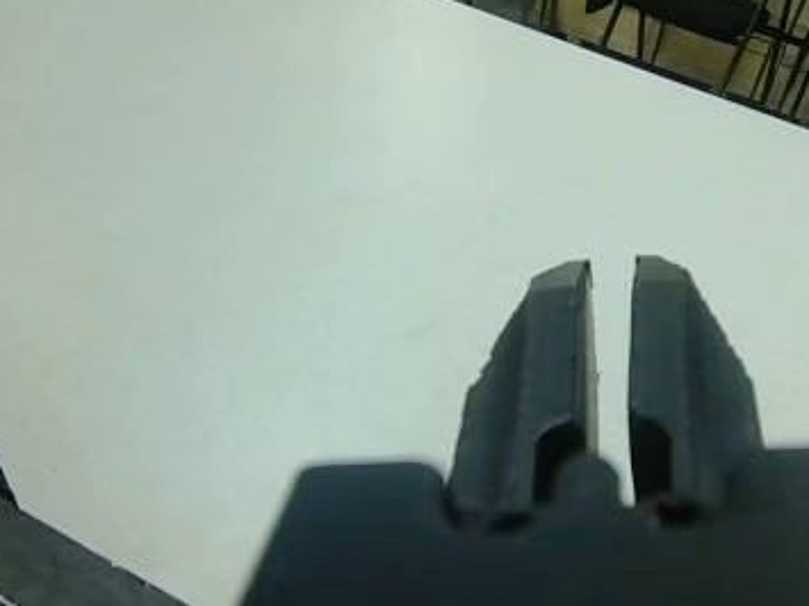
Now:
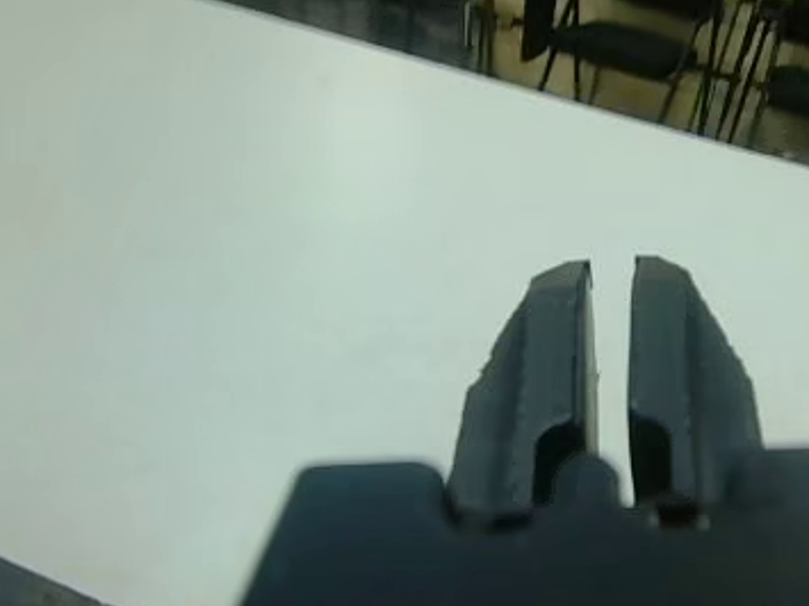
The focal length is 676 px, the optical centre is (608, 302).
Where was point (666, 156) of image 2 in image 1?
[726, 132]
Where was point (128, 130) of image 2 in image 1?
[184, 69]
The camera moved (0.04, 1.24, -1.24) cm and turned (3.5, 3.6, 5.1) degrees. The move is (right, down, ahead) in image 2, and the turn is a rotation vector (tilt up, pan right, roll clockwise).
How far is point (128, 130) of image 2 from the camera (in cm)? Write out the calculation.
Match in image 1: (184, 69)
Lens distortion: small
Corrected for the turn = (184, 69) rotated by (-3.5, -3.6, -5.1) degrees = (113, 146)
Shift in y = 146 − 130 = 16 px
Pixels from centre = 146 − 302 = -156 px
Depth = (focal length × move down − pixels from centre × move ahead) ÷ shift = (676 × 1.24 − (-156) × (-1.24)) ÷ 16 = (838.24 − 193.44) ÷ 16 = 644.8 ÷ 16 = 40.3 cm
